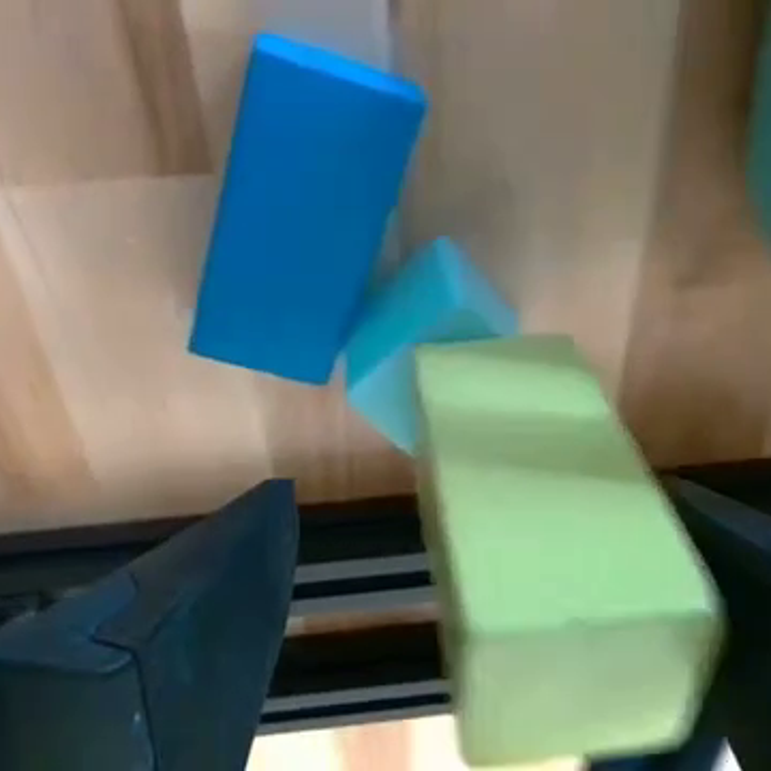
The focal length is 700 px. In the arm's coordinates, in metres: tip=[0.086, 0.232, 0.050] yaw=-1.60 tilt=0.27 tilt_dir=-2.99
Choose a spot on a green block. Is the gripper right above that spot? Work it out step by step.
Green block: at (562, 545)
Where the gripper would land: (484, 505)
Error right in the image ≈ 0.007 m
Error up in the image ≈ 0.013 m (measured in the arm's xy plane; from this camera angle, the point appears below the landing spot)
Image right, in the arm's axes = (cos(yaw), sin(yaw)) = (cos(-1.60), sin(-1.60)) = (-0.029, -1.000)
Image up, in the arm's axes = (-sin(yaw), cos(yaw)) = (1.000, -0.029)
Move = error right · image right + error up · image up = 0.007 · (-0.029, -1.000) + 0.013 · (1.000, -0.029) = (0.013, -0.007) m
New position = tip + move = (0.086, 0.232) + (0.013, -0.007) = (0.099, 0.225) m
Length of the move = √(0.013² + (-0.007)²) = 0.015 m
Lined up (within 0.02 m)? 0.015 < 0.02, so yes
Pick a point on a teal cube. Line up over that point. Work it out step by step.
Teal cube: at (425, 322)
Where the gripper would land: (484, 505)
Error right in the image ≈ -0.007 m
Error up in the image ≈ 0.013 m
Image right, in the arm's axes = (cos(yaw), sin(yaw)) = (cos(-1.60), sin(-1.60)) = (-0.029, -1.000)
Image up, in the arm's axes = (-sin(yaw), cos(yaw)) = (1.000, -0.029)
Move = error right · image right + error up · image up = -0.007 · (-0.029, -1.000) + 0.013 · (1.000, -0.029) = (0.013, 0.007) m
New position = tip + move = (0.086, 0.232) + (0.013, 0.007) = (0.099, 0.239) m
Length of the move = √(0.013² + 0.007²) = 0.015 m
Already lined up (within 0.02 m)? 0.015 < 0.02, so yes
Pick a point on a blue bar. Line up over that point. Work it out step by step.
Blue bar: at (307, 204)
Where the gripper would land: (484, 505)
Error right in the image ≈ -0.028 m
Error up in the image ≈ 0.030 m
Image right, in the arm's axes = (cos(yaw), sin(yaw)) = (cos(-1.60), sin(-1.60)) = (-0.029, -1.000)
Image up, in the arm's axes = (-sin(yaw), cos(yaw)) = (1.000, -0.029)
Move = error right · image right + error up · image up = -0.028 · (-0.029, -1.000) + 0.030 · (1.000, -0.029) = (0.031, 0.027) m
New position = tip + move = (0.086, 0.232) + (0.031, 0.027) = (0.117, 0.259) m
Length of the move = √(0.031² + 0.027²) = 0.041 m
Already lined up (within 0.02 m)? 0.041 ≥ 0.02, so no
